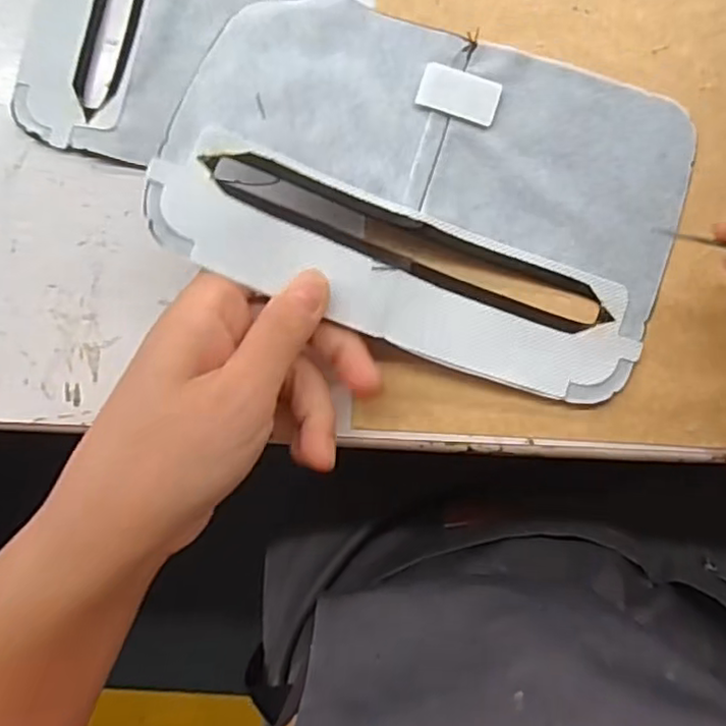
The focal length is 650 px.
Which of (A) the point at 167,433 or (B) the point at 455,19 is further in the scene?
(B) the point at 455,19

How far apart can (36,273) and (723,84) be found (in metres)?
0.301

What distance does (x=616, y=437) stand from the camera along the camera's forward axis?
25.4cm

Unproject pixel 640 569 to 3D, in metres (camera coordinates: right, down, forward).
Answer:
(0.147, 0.107, 0.338)

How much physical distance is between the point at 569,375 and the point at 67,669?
198mm

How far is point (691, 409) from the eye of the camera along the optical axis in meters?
0.247

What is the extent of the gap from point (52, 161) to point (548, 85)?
21.4 centimetres

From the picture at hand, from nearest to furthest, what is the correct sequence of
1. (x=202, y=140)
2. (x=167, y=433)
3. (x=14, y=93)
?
(x=167, y=433) → (x=202, y=140) → (x=14, y=93)

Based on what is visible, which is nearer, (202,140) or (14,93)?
(202,140)

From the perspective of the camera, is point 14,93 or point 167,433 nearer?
point 167,433

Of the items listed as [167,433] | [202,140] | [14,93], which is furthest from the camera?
[14,93]

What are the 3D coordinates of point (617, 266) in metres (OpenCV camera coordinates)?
(0.104, -0.040, 0.249)

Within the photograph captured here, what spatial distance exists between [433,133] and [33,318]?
0.187m

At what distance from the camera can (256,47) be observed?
250 mm

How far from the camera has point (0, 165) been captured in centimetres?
29.6

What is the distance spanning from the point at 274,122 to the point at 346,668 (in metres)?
0.201

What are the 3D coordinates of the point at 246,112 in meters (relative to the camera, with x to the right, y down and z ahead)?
(-0.043, -0.095, 0.243)

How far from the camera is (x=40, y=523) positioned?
0.736ft

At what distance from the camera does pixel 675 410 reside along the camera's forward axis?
248 millimetres

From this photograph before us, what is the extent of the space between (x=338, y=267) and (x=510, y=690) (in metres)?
0.156

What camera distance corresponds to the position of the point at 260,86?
0.246 meters

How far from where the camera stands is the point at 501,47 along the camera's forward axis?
0.827 ft

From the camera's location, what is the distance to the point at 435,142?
255 mm
